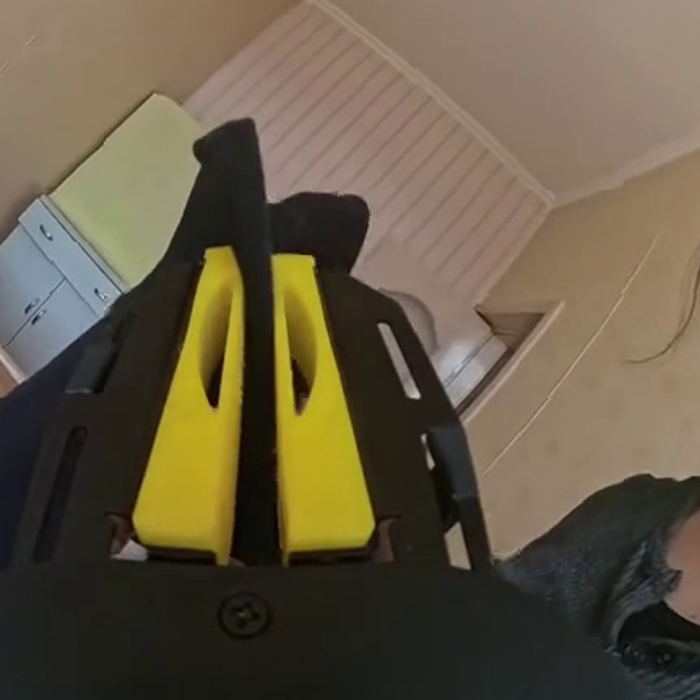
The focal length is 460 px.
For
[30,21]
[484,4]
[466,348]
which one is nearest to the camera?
[30,21]

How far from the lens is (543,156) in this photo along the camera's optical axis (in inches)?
92.20

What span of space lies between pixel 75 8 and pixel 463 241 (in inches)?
86.51

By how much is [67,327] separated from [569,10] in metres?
2.620

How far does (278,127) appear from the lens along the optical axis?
2299 millimetres

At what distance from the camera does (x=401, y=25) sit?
2101 millimetres

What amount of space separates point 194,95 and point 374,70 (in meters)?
1.093

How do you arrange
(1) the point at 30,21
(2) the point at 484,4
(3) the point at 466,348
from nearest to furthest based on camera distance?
(1) the point at 30,21 < (2) the point at 484,4 < (3) the point at 466,348

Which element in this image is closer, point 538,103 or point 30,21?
point 30,21

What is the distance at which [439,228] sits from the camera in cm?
245.2

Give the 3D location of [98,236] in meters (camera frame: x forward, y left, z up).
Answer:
(1.945, 1.220, 0.522)

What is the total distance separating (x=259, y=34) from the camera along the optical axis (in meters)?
2.274

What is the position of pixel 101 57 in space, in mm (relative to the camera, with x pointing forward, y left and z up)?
(1476, 1042, 1223)

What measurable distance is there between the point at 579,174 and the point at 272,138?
1725 millimetres

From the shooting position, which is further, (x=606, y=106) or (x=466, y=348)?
(x=466, y=348)

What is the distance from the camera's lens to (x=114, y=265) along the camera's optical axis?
196.3 cm

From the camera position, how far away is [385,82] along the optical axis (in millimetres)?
2398

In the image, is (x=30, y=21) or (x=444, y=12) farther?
(x=444, y=12)

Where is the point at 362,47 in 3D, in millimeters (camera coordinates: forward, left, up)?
(2375, -137, 1799)

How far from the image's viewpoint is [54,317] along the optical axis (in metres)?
1.852

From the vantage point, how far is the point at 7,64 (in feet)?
3.586

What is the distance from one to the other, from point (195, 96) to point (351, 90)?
0.921m

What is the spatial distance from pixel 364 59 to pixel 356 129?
49.4 centimetres
